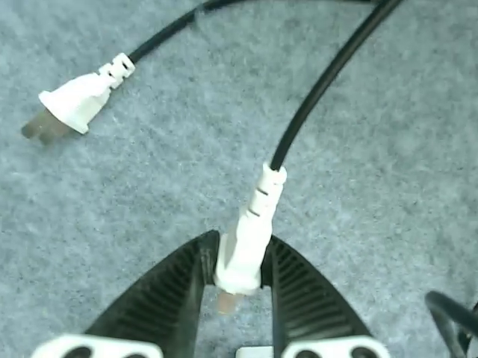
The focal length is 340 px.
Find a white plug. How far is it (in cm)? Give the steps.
Position in the image: (243, 246)
Edges: (231, 229), (270, 239)
Apparent size = sqrt((270 - 231)^2 + (239 - 229)^2) = 40 px
True size ≈ 1.4 cm
Depth = focal length * true size / apparent size = 340 * 1.4 / 40 = 11.9 cm
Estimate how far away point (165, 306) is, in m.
0.09
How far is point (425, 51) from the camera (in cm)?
15.8
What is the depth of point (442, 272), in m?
0.17
